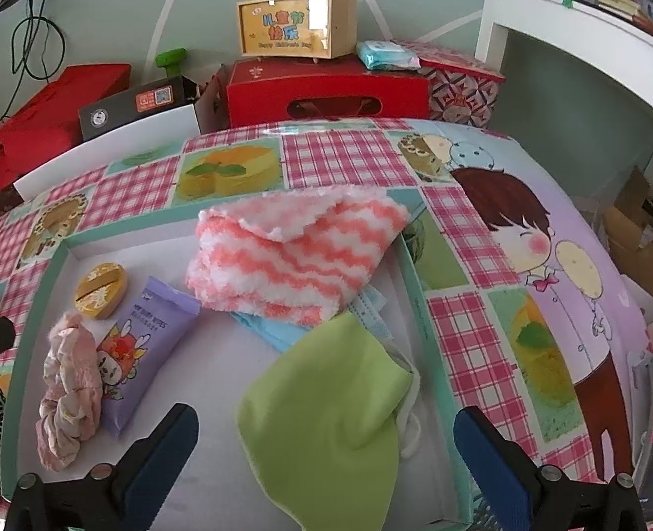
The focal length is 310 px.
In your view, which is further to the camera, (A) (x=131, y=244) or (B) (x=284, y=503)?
(A) (x=131, y=244)

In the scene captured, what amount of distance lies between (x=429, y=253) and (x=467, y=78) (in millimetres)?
487

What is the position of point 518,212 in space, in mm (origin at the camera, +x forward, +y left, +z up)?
(263, -190, 61)

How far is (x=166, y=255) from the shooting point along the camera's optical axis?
22.6 centimetres

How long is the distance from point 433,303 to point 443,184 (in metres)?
0.15

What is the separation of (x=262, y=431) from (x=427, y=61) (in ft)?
1.96

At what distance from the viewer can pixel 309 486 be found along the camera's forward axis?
4.38 inches

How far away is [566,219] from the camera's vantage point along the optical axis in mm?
259

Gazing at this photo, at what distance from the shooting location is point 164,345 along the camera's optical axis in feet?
0.52

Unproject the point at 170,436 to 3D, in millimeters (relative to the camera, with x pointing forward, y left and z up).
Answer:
(74, 48, -50)

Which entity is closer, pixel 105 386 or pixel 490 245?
pixel 105 386

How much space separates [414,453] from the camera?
0.14 m

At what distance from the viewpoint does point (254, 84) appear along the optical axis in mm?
411

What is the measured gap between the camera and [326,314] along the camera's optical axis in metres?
0.15

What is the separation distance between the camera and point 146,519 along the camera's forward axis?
0.163 feet

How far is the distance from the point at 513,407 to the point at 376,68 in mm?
528

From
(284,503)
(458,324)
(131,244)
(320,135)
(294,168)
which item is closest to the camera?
(284,503)
